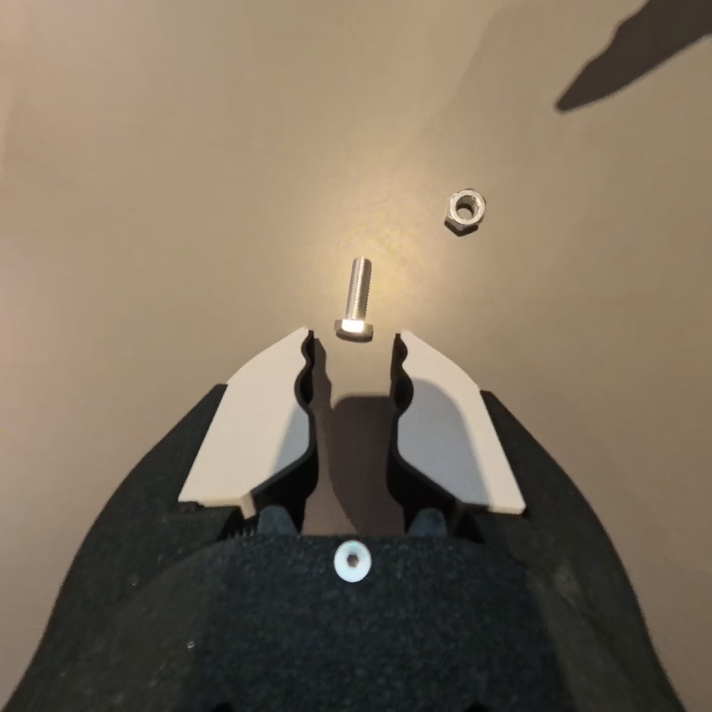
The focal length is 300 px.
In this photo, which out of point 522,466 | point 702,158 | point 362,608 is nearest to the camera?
point 362,608

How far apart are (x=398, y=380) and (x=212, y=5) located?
21.1cm

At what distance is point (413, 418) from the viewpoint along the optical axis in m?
0.082

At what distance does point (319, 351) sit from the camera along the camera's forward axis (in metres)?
0.158

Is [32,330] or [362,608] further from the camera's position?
[32,330]

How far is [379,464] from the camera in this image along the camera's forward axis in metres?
0.159

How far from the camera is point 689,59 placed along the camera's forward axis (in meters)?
0.138

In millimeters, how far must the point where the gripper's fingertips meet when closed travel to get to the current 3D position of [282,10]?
167

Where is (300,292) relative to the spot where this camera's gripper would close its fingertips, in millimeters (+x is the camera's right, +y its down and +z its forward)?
(-28, -24, 13)

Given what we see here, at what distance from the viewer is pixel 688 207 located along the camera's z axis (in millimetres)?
142

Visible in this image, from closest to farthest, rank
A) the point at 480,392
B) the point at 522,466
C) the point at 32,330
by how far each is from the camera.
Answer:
1. the point at 522,466
2. the point at 480,392
3. the point at 32,330

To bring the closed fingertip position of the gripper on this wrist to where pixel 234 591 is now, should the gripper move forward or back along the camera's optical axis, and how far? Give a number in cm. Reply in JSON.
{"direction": "back", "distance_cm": 9.8}

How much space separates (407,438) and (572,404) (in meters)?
0.121

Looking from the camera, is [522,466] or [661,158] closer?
[522,466]

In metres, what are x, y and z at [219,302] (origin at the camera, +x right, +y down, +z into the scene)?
(-0.073, -0.029, 0.160)

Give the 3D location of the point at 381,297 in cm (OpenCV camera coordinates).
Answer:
(1.3, -3.0, 15.4)

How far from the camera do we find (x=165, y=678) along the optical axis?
3.8 centimetres

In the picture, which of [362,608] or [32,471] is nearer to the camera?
[362,608]

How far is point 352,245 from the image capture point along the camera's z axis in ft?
0.504

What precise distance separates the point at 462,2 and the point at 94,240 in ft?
0.728

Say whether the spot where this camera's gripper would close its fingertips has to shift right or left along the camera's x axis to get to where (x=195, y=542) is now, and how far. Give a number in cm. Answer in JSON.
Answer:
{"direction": "left", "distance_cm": 2.9}

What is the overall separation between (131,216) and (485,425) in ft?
0.652

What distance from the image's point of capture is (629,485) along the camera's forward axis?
150 millimetres

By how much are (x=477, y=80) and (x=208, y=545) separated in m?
0.210

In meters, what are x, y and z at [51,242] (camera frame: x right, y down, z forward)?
(-0.167, -0.062, 0.164)

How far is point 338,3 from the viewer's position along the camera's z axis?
14.8cm

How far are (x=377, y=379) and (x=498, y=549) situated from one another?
0.345 ft
